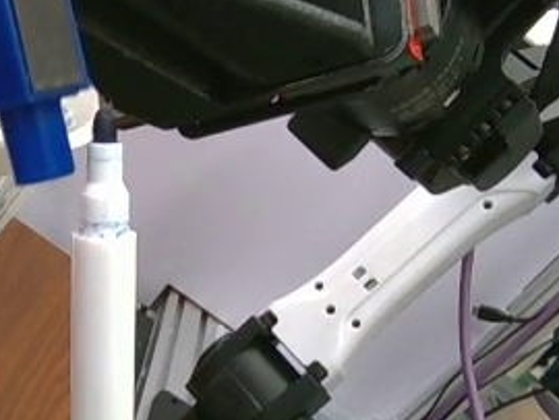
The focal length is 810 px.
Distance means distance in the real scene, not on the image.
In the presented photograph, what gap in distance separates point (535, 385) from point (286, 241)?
391 millimetres

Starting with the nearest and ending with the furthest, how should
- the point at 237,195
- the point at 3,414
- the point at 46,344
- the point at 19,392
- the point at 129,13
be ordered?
the point at 129,13
the point at 3,414
the point at 19,392
the point at 46,344
the point at 237,195

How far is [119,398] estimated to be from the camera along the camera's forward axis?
0.109m

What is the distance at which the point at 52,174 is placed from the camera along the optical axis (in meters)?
0.107

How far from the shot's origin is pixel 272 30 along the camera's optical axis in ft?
0.479

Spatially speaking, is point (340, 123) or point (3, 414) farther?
point (3, 414)

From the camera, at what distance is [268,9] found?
141 mm

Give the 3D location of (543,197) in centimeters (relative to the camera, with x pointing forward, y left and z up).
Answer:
(53.6, -16.1, 0.5)

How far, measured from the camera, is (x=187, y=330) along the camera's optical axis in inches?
31.87

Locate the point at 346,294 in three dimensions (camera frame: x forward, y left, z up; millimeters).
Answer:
(536, -43, -56)

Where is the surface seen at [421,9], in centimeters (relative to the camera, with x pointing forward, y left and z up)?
(17.3, -2.7, 3.9)

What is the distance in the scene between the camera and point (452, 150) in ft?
1.009

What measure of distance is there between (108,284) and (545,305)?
77.3 centimetres

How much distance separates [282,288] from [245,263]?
0.048 meters

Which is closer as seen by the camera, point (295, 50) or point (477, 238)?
point (295, 50)

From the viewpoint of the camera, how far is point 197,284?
858mm

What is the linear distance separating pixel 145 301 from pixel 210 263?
0.081m

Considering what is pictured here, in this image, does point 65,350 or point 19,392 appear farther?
point 65,350

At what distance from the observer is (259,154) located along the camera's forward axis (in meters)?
0.809

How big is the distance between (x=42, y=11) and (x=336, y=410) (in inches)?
32.30

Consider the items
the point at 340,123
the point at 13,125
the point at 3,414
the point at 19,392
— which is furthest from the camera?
the point at 19,392

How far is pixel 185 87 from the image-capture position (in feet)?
0.539

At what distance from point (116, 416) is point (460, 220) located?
443 mm
